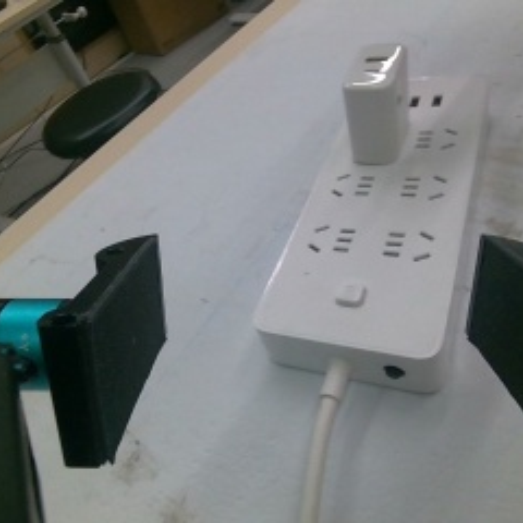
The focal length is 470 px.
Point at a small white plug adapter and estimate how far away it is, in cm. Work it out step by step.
Pixel: (375, 88)
Opposite edges: (375, 44), (375, 164)
Apparent size = 164 - 44 = 120 px
Physical size: about 6.6 cm
Depth = focal length * physical size / apparent size = 470 * 6.6 / 120 = 25.9 cm
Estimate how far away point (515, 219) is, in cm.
25.5
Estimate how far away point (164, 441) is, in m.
0.225
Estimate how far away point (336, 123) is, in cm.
37.0
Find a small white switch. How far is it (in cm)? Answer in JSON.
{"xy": [349, 295], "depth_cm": 21.2}
